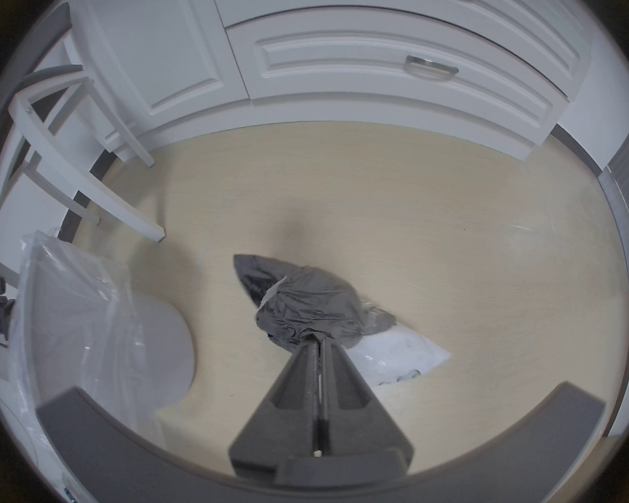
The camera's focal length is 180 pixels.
Of the surface at column 309, row 213 and the surface at column 354, row 277, the camera is closer to the surface at column 354, row 277.
The vector from the surface at column 187, row 167 to the surface at column 309, row 213 has a length of 38.9 centimeters.
Measured from the camera, the surface at column 356, row 143 is 34.8 centimeters away.
The distance from the camera to the surface at column 396, row 384 is 18.7 centimeters.
From where the picture was taken, the surface at column 456, row 157 is about 31.3 centimeters away.
The camera sees the surface at column 190, row 170 at a depth of 38.4 centimeters.
The range from the camera to the surface at column 187, row 167 is 39.2 centimeters.
